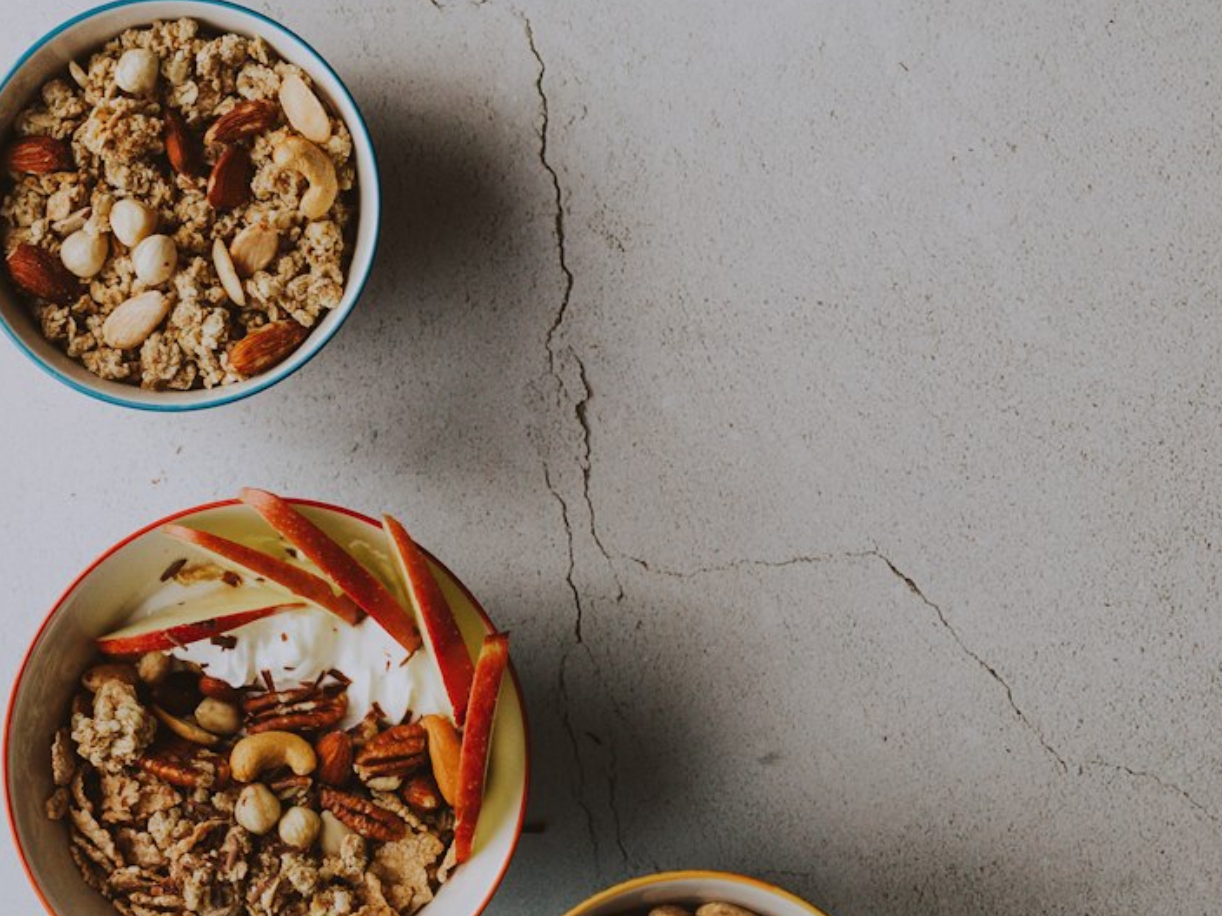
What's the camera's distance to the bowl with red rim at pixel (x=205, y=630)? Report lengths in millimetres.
Roughly 643 mm
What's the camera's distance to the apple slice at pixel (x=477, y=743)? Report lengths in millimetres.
Roughly 612 mm
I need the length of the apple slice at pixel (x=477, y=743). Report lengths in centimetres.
Roughly 6.8 cm
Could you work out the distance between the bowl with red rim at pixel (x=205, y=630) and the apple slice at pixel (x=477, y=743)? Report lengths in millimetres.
Roughly 92 mm
